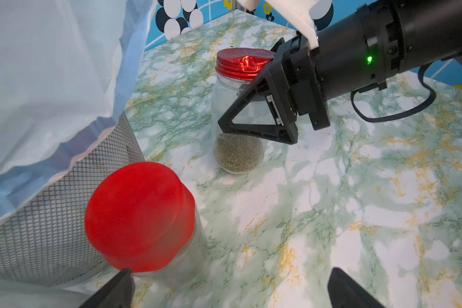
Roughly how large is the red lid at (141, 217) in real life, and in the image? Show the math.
Actual size ≈ 7.3 cm
Endpoints: (104, 180), (177, 253)
Size in the image = √((177 - 104)² + (253 - 180)²) = 103 px
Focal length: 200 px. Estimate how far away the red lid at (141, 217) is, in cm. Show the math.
Depth = focal length × actual size / size in the image = 200 × 7.3 / 103 = 14.2 cm
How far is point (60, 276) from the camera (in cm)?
19.4
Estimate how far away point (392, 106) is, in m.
0.383
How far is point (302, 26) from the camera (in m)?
0.147
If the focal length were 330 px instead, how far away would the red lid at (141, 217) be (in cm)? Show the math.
Depth = focal length × actual size / size in the image = 330 × 7.3 / 103 = 23.4 cm
